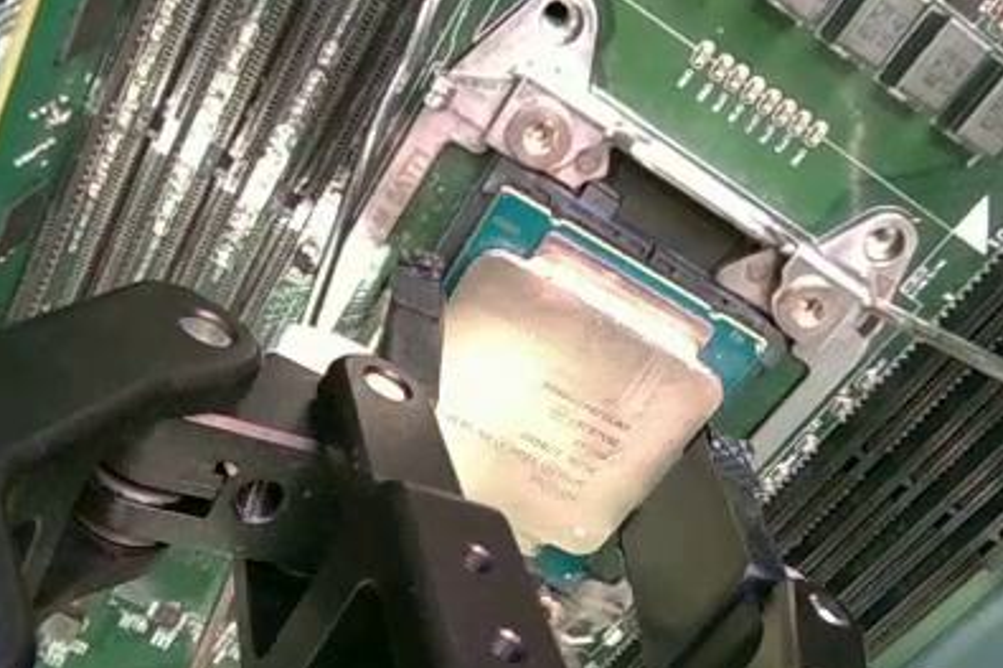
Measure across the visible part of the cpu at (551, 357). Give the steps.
True span ≈ 4.4 cm
Endpoints: (453, 271), (670, 462)
Span in pixels = √((670 − 453)² + (462 − 271)²) = 289 px
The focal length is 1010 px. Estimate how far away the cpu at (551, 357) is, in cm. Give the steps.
Depth = focal length × true span ÷ span in pixels = 1010 × 4.4 ÷ 289 = 15.4 cm
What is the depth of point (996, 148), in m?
0.13
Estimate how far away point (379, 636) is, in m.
0.09
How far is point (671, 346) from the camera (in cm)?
14.4
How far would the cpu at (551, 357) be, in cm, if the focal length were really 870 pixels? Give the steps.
Depth = focal length × true span ÷ span in pixels = 870 × 4.4 ÷ 289 = 13.2 cm
